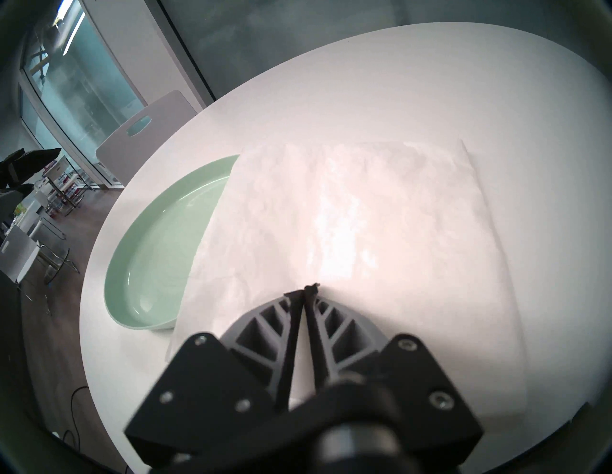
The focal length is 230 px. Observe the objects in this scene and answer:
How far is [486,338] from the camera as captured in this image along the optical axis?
9.0 centimetres

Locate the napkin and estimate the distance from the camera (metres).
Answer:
(364,215), 0.149 metres

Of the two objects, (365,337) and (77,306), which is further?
(77,306)

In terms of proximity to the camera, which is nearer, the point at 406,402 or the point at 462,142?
the point at 406,402

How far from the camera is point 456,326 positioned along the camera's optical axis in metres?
0.10

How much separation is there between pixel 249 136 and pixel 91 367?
32.8cm

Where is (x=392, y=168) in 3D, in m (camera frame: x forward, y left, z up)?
(0.166, -0.067, 0.048)

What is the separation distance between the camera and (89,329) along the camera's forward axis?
0.19 metres

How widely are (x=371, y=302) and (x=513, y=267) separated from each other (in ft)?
0.25

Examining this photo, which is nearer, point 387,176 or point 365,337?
point 365,337

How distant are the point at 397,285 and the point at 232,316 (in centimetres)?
9.4

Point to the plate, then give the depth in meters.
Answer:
(159, 251), 0.218 meters

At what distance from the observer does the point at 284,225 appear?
16.3 centimetres

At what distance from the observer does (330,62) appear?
1.539 feet

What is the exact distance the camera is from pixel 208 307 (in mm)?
139

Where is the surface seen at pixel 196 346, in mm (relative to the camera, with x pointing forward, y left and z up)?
(71, 34, -36)

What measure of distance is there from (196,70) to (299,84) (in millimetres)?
984

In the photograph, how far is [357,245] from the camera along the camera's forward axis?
0.14 m

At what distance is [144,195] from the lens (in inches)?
13.39
